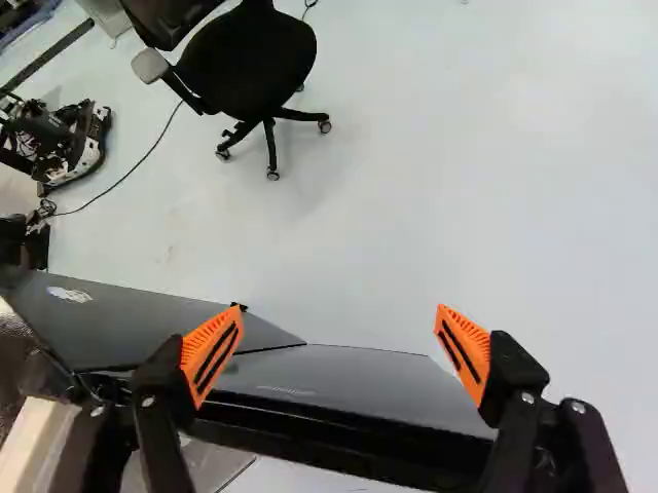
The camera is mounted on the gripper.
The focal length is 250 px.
Given 60 cm, is the dark office chair located at (252, 62) nearer the camera than that? Write 1 for yes and 0 for no.
0
Is the distance from the camera to the spot at (102, 371) greater than the distance to the floor located at (411, 185)? Write 1 for yes and 0 for no.
0
Where along the depth axis is the spot at (318, 251), counting from the camera, in cm? Answer in a sentence.
The spot at (318, 251) lies at roughly 113.5 cm from the camera.
Between the spot at (173, 394) and the spot at (382, 239), how much farther out is the latter, in cm? Answer in a sentence.
With the spot at (173, 394) set to zero depth, the spot at (382, 239) sits at 97.1 cm.
How much distance separates the camera from the spot at (529, 291), in cm? Answer in a sentence.
From the lens, the spot at (529, 291) is about 89.9 cm away.
distance camera the spot at (422, 298)
In cm, please. Answer in a sentence.
The spot at (422, 298) is at a depth of 97.5 cm.
Looking at this photo, what's the depth of the spot at (450, 451), in cm? Answer in a sentence.
From where the picture was taken, the spot at (450, 451) is about 18.3 cm away.
How far from the spot at (422, 298) is the spot at (529, 291), in cm? Answer in a sentence.
The estimated distance from the spot at (422, 298) to the spot at (529, 291) is 38.6 cm.
